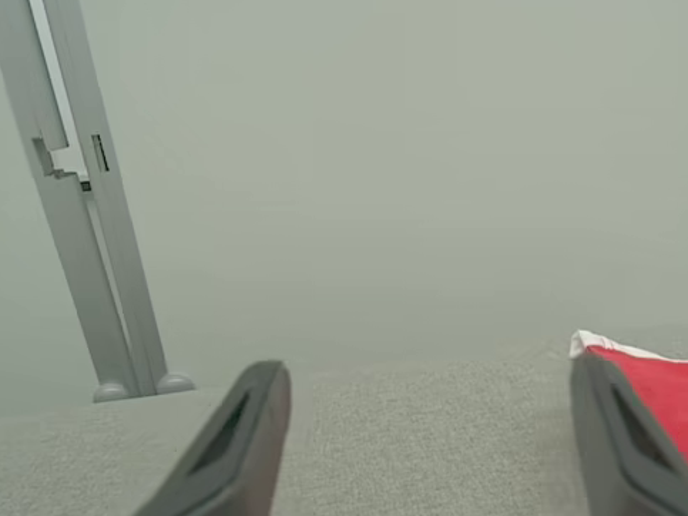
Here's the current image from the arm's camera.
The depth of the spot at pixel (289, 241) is 74.4 centimeters.
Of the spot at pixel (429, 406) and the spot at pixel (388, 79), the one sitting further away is the spot at pixel (388, 79).
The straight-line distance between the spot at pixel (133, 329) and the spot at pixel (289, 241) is 19.4 centimeters.
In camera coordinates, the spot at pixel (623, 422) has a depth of 8.8 centimeters.
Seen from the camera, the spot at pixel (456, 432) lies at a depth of 37.8 centimeters.
